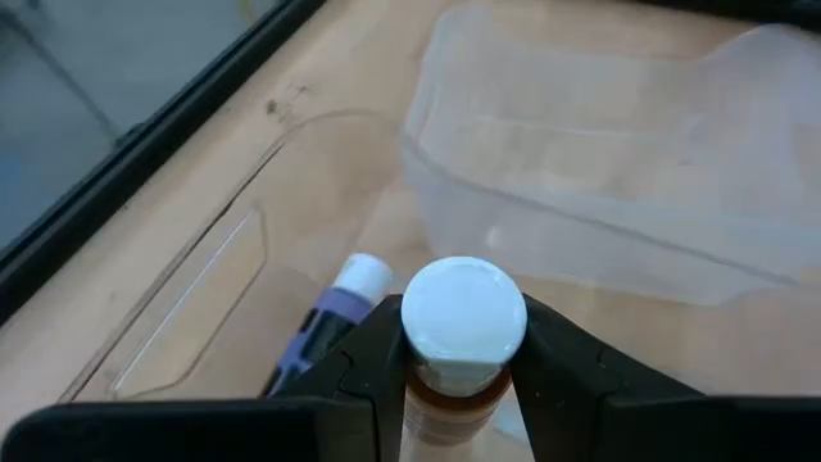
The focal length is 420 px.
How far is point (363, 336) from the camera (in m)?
0.08
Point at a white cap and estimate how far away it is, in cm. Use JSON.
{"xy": [463, 300], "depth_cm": 8.6}
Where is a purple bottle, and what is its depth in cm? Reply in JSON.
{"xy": [347, 302], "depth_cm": 19.2}
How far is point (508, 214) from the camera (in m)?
0.26
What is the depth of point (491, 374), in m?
0.08
